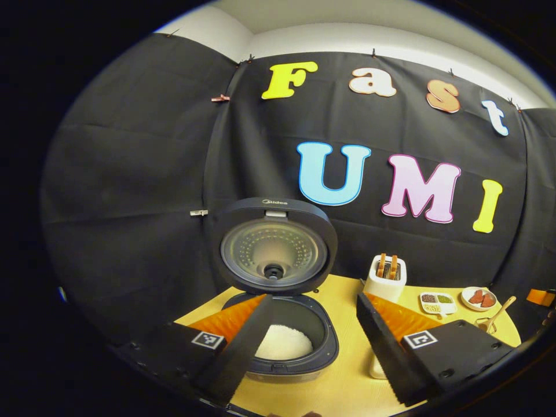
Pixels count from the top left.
- Which sits closer to the camera, the point at (331,112) or the point at (202,294), in this frame? Answer in a sentence.
- The point at (331,112) sits closer.
- Which sits closer to the camera, the point at (408,150) or the point at (316,286), in this frame? Answer in a sentence.
- The point at (316,286) sits closer.
- Which sits closer to the camera, the point at (339,326) or the point at (166,224), in this frame? Answer in a sentence.
- The point at (339,326) sits closer.
- What's the length of the vector from the point at (360,111) to the point at (331,112)? No need to be exact. Tell me briefly.
- Around 14 centimeters.
- Tell me the distance from the viewpoint to the point at (360,111). No need to be exact. Tell me briefly.
- 68 centimeters.
- What's the 3D distance the point at (408,150) to the point at (166,224)? No need to be exact. Tell me briefly.
- Looks like 116 centimeters.
